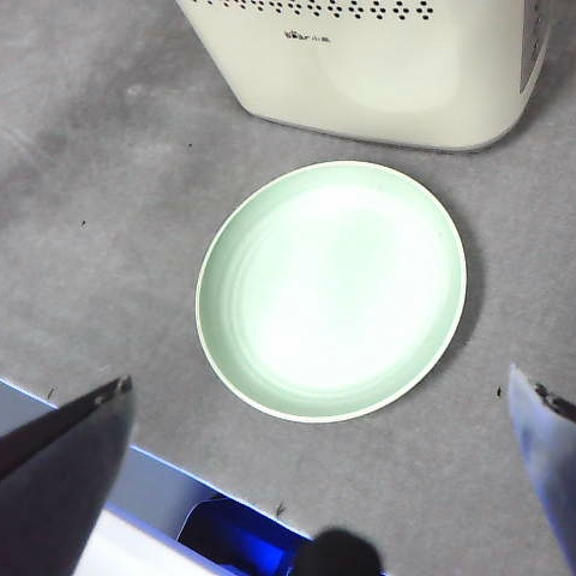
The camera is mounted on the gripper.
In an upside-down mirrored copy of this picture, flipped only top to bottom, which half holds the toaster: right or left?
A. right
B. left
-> A. right
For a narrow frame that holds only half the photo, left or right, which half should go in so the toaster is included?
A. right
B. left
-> A. right
